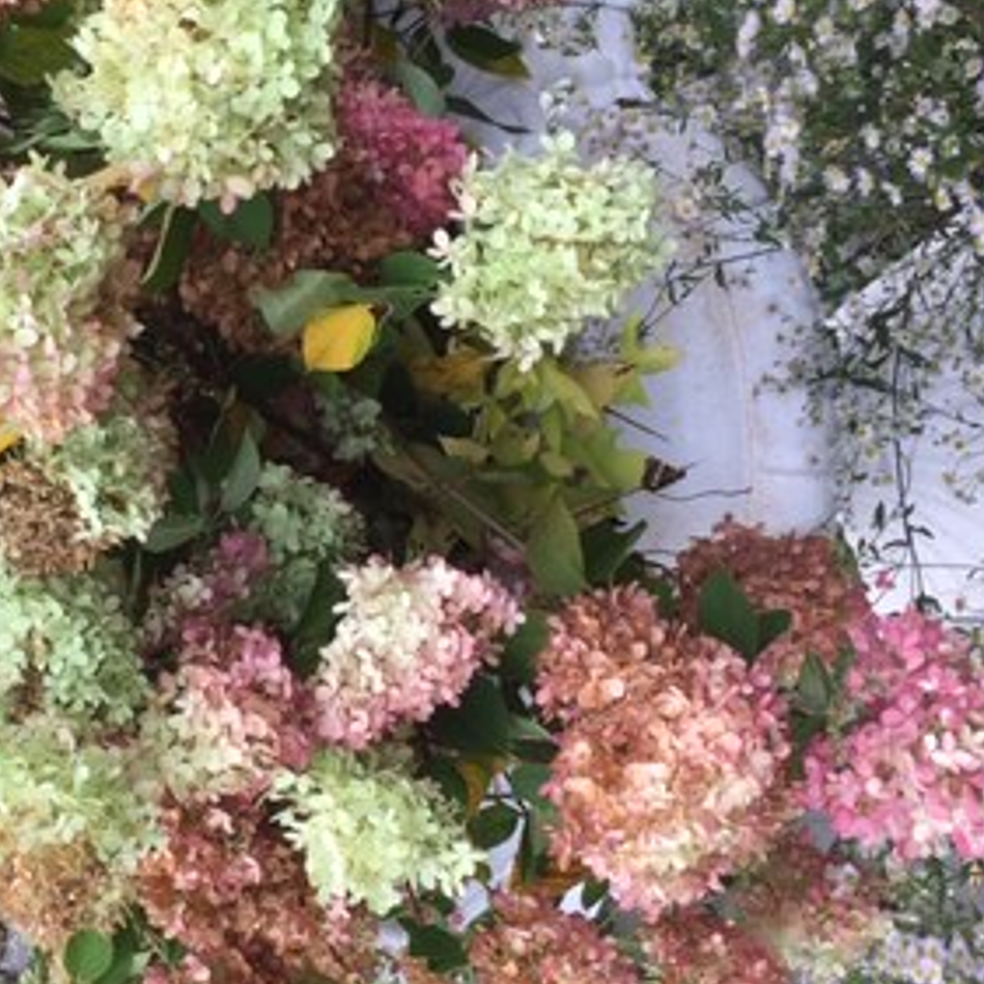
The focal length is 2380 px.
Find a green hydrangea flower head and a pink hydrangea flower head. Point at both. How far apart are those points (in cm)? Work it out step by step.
Green hydrangea flower head: at (218, 54), depth: about 120.4 cm
Pink hydrangea flower head: at (656, 751), depth: about 124.6 cm
Difference across the image: about 42.4 cm
Depth difference = 124.6 - 120.4 = 4.2 cm
Distance = sqrt(difference across the image^2 + depth difference^2) = sqrt(42.4^2 + 4.2^2) = 42.6 cm
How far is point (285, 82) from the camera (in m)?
1.210
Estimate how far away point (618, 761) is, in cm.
126.0
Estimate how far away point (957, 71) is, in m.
1.621
